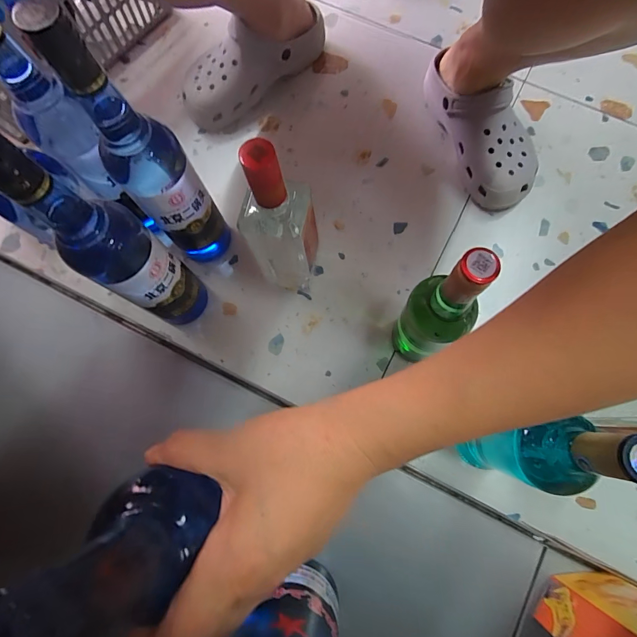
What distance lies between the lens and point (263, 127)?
0.594m

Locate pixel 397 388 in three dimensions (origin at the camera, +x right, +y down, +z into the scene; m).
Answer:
(0.039, 0.034, 0.176)

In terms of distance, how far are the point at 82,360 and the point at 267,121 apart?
16.96 inches

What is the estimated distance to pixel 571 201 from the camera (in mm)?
517

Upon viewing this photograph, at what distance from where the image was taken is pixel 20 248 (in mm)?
564

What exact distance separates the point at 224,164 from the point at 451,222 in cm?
35.2

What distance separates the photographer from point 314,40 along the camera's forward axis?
23.31 inches

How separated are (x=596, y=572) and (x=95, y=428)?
49.2cm

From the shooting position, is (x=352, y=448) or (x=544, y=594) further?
(x=544, y=594)

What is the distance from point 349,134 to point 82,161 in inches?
14.08

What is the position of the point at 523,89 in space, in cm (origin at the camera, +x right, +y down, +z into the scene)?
(31.9, -35.1, 57.4)

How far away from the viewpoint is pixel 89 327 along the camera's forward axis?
423mm

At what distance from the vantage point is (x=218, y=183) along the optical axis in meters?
0.586

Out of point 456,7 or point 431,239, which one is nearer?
point 431,239

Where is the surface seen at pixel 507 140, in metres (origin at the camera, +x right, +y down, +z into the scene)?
(0.255, -0.236, 0.494)

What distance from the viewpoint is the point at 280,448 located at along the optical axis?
18.3 cm

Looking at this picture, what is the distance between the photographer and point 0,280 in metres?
0.436

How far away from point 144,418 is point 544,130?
0.658 metres

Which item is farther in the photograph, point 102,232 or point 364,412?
point 102,232

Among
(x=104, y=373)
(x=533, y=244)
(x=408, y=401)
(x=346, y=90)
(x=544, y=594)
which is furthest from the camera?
(x=346, y=90)

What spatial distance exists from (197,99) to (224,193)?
0.426 feet

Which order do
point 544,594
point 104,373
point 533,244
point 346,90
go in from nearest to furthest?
1. point 544,594
2. point 104,373
3. point 533,244
4. point 346,90

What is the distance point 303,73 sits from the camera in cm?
61.3
